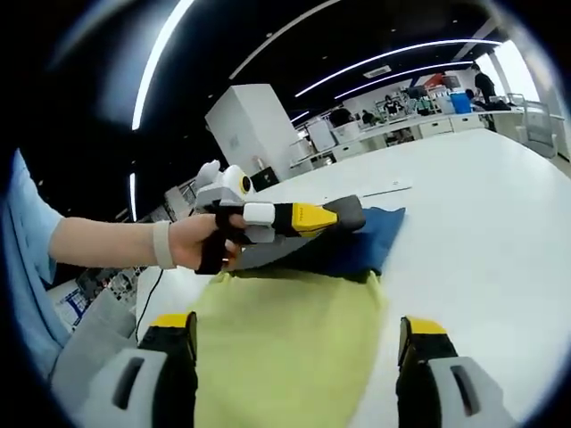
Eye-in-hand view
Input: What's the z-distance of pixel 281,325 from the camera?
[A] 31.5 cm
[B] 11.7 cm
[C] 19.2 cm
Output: C
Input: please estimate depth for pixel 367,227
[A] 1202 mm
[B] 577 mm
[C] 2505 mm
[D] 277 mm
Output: D
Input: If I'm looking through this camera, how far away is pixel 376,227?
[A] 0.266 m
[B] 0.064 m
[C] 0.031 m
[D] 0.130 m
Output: A
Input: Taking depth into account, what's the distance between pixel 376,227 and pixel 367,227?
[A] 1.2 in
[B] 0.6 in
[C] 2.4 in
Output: B
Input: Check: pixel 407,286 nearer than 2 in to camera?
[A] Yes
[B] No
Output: B
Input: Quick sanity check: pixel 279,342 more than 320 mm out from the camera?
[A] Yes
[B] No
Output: B
